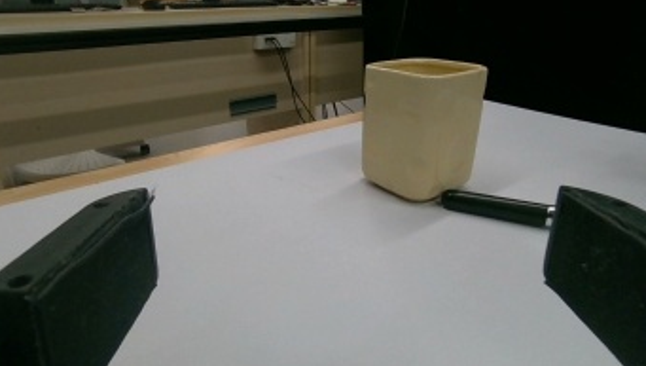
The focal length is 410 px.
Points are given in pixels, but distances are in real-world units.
Q: What distance is there between the spot at (16, 198) and the spot at (110, 209)? A rough figure will do. Reply in plain English.
A: Measured point to point, the spot at (16, 198) and the spot at (110, 209) are 42 centimetres apart.
Q: Can you tell how far the spot at (434, 167) is from the camera? A rough figure will do. Reply in plain English.
A: The spot at (434, 167) has a depth from the camera of 34 centimetres.
Q: From the camera, how far is the spot at (317, 86)? A rough figure will do. Reply in plain English.
A: The spot at (317, 86) appears at a camera distance of 174 centimetres.
Q: i need the depth for the spot at (110, 209)
A rough figure will do. Reply in plain English.
A: In camera coordinates, the spot at (110, 209) has a depth of 8 centimetres.
Q: Are the camera and the spot at (16, 198) less than 20 centimetres apart? Return a boolean.
A: False
Q: Compare the depth of the spot at (413, 256) and the spot at (351, 107). Which is farther? Reply in plain English.
A: Of the spot at (413, 256) and the spot at (351, 107), the one with the larger depth is the spot at (351, 107).
Q: Estimate how far from the lens the spot at (561, 126) is. A rough figure will do. Reply in plain English.
A: The depth at the spot at (561, 126) is 57 centimetres.
Q: Next, the distance between the spot at (351, 107) and the spot at (317, 86). A rough figure will do. Reply in plain English.
A: Measured point to point, the spot at (351, 107) and the spot at (317, 86) are 23 centimetres apart.
